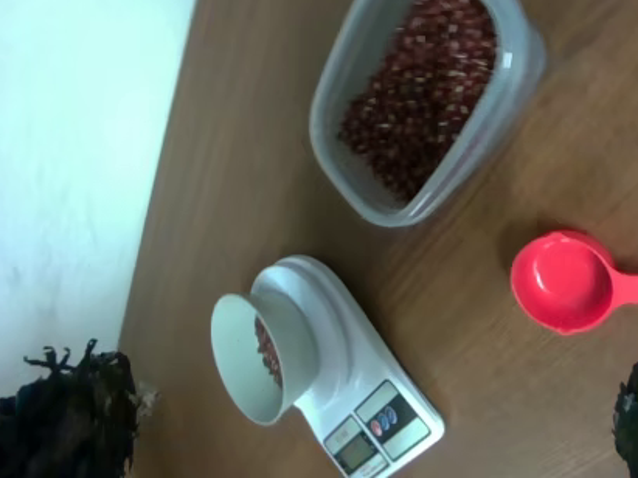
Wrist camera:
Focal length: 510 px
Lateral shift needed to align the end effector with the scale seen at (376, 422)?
Left by 0.8 cm
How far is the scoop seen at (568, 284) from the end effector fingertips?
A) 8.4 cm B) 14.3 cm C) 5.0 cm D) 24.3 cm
D
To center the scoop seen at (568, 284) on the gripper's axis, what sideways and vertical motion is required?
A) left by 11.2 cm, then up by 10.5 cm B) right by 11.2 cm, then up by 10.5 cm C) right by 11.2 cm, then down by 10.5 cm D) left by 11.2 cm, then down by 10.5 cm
C
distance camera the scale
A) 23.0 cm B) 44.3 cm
B
